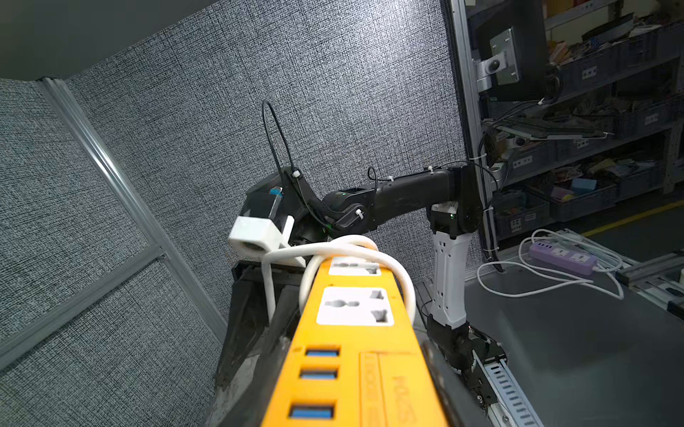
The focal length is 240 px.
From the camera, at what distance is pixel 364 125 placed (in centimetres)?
68.9

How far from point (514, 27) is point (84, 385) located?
1207mm

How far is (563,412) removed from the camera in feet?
1.468

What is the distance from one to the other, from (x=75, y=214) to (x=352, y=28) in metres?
0.816

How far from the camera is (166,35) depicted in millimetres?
598

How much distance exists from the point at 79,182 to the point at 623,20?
9.214 ft

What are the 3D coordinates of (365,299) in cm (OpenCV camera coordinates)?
(0.7, 3.2, 10.0)

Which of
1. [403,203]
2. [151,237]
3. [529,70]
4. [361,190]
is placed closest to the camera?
[361,190]

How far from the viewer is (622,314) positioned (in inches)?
21.93

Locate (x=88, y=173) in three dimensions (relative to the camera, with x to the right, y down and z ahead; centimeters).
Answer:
(-70.3, -11.3, 64.1)

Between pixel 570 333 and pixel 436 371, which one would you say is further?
pixel 570 333

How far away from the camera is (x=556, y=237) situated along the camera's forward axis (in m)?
0.832

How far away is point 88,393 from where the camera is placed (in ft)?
1.703

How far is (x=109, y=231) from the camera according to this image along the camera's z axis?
649 mm

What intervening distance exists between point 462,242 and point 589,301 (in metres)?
0.441

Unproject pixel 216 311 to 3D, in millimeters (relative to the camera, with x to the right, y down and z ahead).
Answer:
(-482, 316, 865)

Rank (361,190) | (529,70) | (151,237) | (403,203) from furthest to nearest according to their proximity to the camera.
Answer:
(151,237)
(529,70)
(403,203)
(361,190)

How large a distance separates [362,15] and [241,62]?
33.2cm

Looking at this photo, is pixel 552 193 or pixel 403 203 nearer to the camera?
pixel 403 203

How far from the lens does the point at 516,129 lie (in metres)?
0.680

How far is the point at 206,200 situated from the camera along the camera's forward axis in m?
0.739

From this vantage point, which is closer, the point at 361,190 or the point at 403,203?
the point at 361,190

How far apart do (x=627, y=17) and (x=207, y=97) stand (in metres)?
2.466
